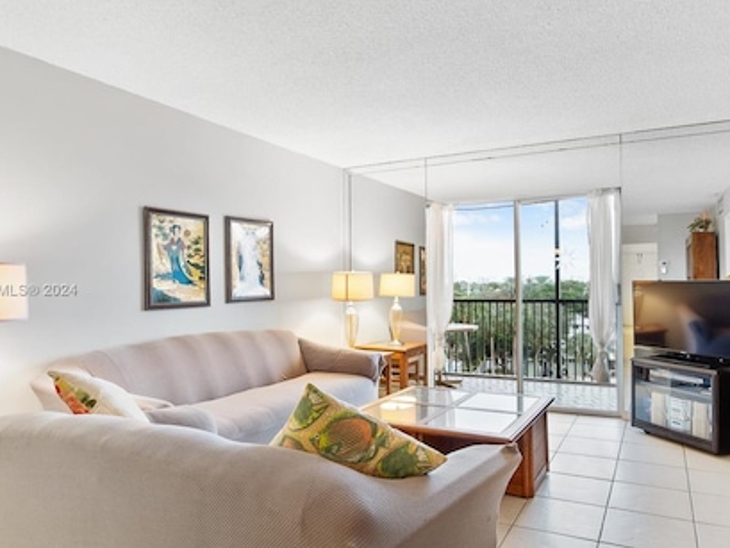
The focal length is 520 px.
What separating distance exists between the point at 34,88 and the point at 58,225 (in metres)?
0.74

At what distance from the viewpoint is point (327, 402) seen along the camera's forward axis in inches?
51.5

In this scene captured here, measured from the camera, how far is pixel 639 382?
12.9 ft

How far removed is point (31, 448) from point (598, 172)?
4916 mm

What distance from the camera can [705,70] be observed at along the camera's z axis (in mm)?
2845

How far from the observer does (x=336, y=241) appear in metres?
5.38

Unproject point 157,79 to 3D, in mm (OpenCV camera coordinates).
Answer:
(-1211, -1154, 3279)

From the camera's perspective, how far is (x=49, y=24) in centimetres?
265

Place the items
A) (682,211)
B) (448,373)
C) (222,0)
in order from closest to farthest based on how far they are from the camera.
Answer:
(222,0)
(448,373)
(682,211)

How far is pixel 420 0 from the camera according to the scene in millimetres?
2273

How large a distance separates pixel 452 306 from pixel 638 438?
2.28 meters

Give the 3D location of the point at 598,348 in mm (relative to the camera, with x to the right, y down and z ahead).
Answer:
(2189, 700, 4587)

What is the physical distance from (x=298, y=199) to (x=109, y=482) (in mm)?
3824

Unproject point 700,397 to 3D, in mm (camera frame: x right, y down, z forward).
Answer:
(2407, 882, 3434)

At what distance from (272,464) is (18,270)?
2009 mm

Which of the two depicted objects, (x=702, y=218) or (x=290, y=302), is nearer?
(x=290, y=302)

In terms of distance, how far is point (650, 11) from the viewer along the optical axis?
2.27 metres

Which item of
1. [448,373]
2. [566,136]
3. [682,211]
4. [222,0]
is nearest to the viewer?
[222,0]

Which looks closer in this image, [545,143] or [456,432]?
[456,432]

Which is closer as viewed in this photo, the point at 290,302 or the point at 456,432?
the point at 456,432

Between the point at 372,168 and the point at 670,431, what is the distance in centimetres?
365

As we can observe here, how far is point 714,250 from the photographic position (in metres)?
5.74

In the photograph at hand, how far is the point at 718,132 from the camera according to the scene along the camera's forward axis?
12.6 feet
